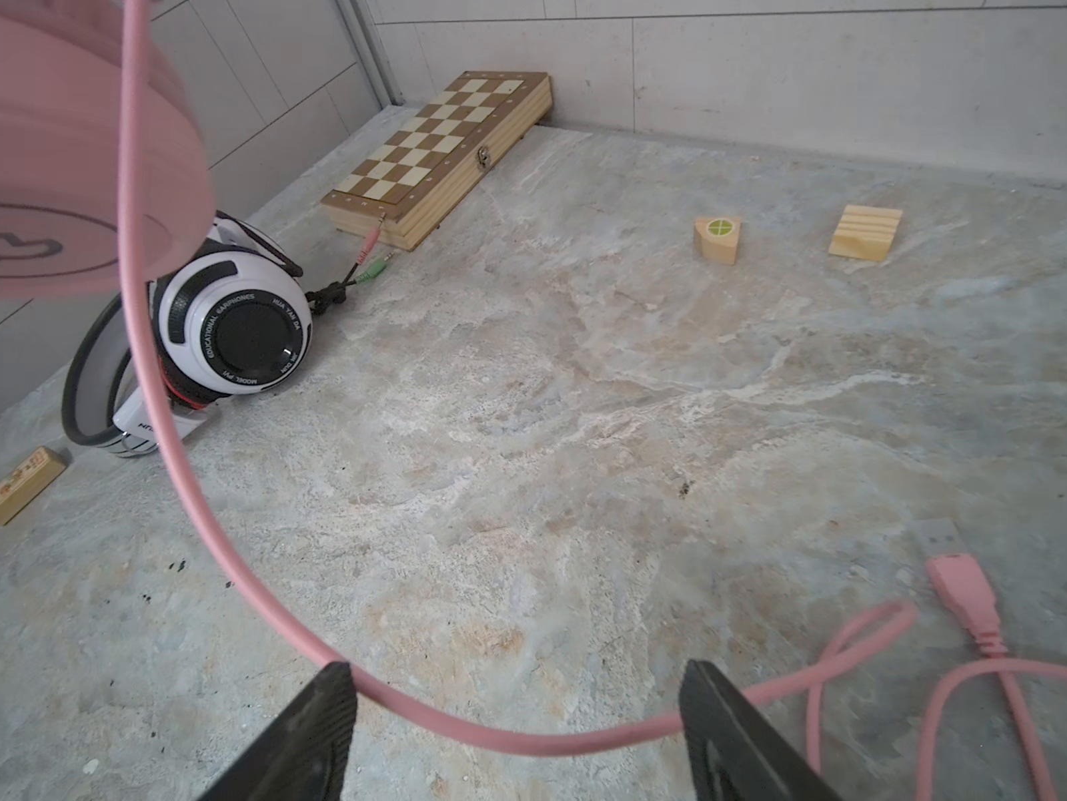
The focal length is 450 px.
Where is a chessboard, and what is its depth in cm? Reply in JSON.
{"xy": [419, 173], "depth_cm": 42.7}
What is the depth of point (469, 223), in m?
0.418
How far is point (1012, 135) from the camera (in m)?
0.293
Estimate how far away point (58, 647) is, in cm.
29.2
